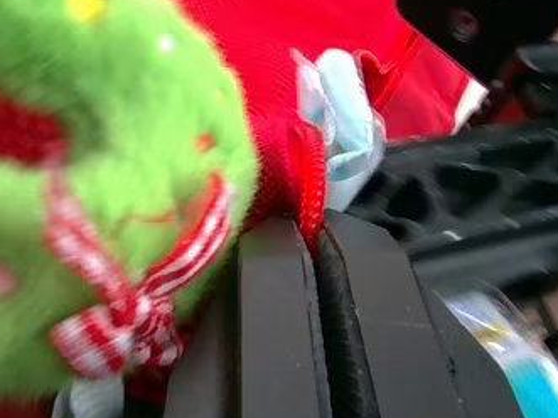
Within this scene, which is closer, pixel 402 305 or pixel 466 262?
pixel 402 305

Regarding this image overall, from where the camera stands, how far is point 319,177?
3.51 inches

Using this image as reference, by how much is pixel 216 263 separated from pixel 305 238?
13 millimetres

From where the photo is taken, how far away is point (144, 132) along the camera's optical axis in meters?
0.072

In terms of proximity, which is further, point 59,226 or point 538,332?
point 538,332

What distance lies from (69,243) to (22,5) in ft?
0.078

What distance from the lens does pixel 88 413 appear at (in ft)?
0.324

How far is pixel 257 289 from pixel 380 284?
0.014 meters

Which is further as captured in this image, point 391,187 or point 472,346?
point 391,187

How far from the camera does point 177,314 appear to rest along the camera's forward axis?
0.078 meters

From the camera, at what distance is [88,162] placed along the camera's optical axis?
0.068 metres

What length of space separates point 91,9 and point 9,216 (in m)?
0.023

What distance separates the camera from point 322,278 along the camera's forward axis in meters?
0.081

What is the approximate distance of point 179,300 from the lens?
78mm

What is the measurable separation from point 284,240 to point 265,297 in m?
0.012

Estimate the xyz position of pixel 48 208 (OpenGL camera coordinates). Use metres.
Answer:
(-0.022, 0.000, -0.063)

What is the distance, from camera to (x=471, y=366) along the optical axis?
0.223 ft

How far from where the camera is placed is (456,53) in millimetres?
170

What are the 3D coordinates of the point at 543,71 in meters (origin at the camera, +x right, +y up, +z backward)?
(0.051, 0.027, -0.130)

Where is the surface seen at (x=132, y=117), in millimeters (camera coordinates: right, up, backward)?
(-16, 10, -71)

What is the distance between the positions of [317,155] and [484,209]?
0.128 feet
